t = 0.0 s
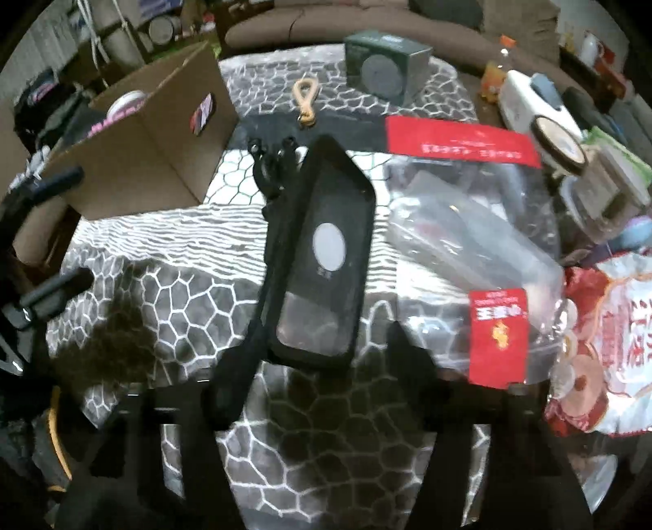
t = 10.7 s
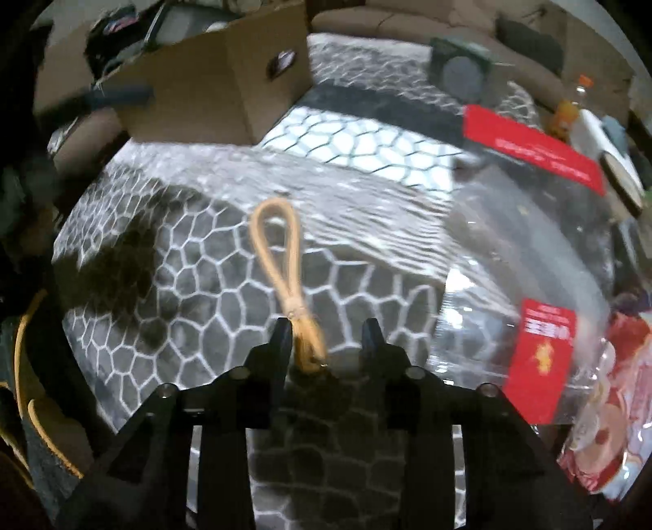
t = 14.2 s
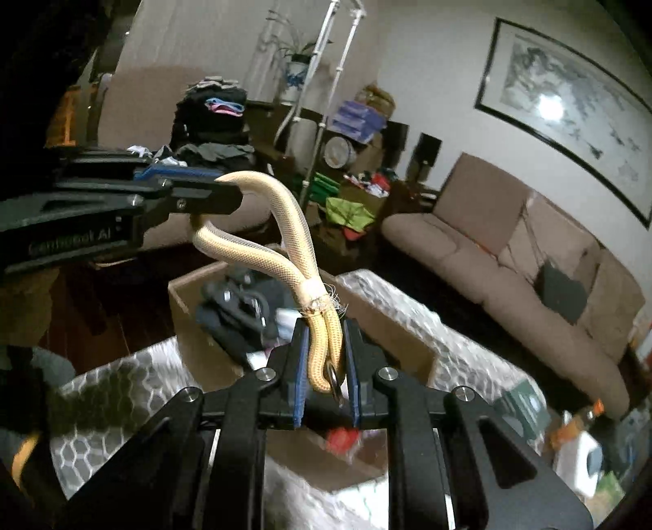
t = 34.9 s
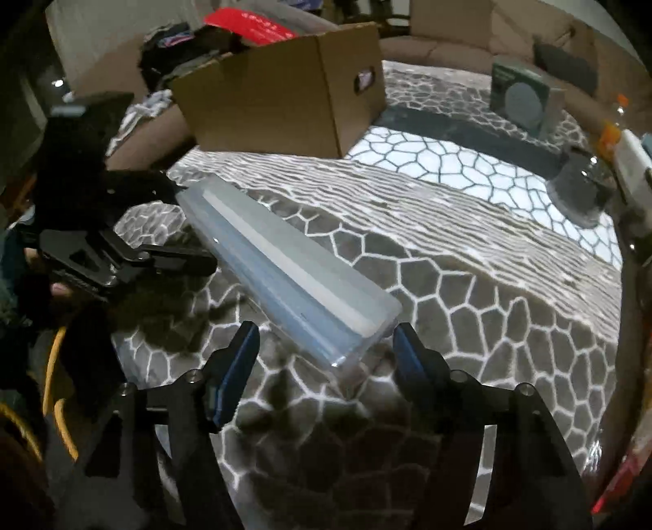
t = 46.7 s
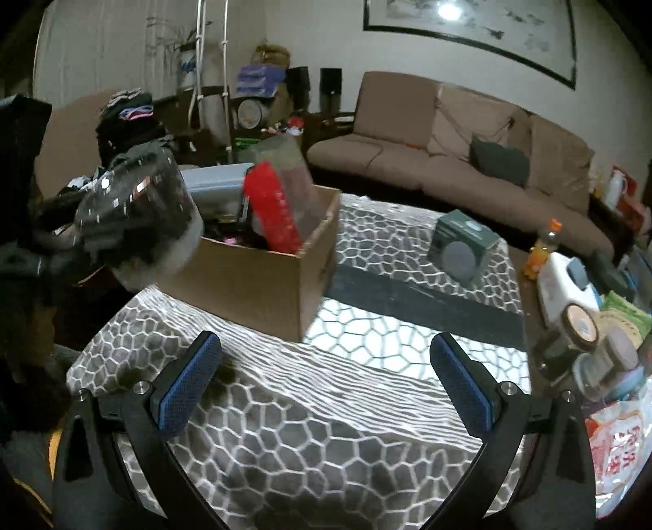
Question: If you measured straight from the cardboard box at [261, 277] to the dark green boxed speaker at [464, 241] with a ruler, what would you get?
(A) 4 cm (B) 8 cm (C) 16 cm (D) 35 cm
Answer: (D) 35 cm

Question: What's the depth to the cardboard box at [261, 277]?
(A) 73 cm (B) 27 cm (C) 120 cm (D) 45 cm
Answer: (B) 27 cm

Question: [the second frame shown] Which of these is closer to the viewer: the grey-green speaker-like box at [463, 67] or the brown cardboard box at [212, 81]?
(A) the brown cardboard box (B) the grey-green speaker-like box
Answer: (A) the brown cardboard box

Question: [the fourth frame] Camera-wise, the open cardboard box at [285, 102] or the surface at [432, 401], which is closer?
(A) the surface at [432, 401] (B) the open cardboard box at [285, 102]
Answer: (A) the surface at [432, 401]

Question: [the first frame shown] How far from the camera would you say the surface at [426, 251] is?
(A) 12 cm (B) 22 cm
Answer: (B) 22 cm

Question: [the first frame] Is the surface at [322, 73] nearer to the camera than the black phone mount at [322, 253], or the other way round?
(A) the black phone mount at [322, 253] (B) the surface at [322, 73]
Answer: (A) the black phone mount at [322, 253]

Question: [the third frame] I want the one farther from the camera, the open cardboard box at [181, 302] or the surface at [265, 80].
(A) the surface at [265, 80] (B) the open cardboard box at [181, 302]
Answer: (A) the surface at [265, 80]

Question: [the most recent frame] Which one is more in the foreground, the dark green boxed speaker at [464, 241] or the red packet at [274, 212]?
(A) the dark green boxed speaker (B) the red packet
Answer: (B) the red packet

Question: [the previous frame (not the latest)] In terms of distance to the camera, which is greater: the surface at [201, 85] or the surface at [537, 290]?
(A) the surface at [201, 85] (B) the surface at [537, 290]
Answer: (A) the surface at [201, 85]

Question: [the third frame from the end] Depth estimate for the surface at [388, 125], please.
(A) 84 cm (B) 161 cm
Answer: (B) 161 cm

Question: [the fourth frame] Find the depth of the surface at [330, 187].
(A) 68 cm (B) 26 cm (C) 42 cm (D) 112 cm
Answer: (B) 26 cm

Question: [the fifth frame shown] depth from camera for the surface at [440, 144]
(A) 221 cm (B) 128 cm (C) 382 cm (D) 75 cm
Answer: (B) 128 cm

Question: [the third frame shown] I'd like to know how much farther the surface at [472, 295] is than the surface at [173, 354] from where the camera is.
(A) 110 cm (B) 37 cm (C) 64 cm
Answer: (C) 64 cm

